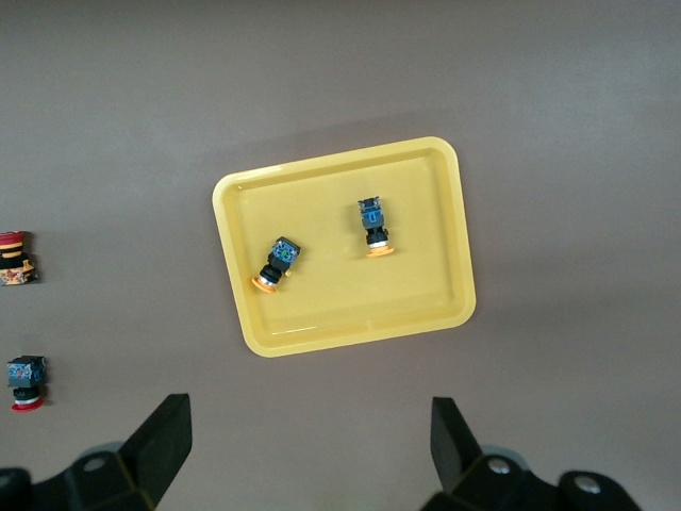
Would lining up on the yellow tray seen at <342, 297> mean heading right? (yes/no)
Yes

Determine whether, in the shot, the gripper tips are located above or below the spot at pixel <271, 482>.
The gripper tips appear above the spot at pixel <271, 482> in the shot.

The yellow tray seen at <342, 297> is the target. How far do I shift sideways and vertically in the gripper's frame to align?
It's 1.3cm right and 5.0cm down.

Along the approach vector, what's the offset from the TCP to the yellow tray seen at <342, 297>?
Something like 43.8cm.

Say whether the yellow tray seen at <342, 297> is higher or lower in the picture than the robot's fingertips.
The yellow tray seen at <342, 297> is higher in the picture.

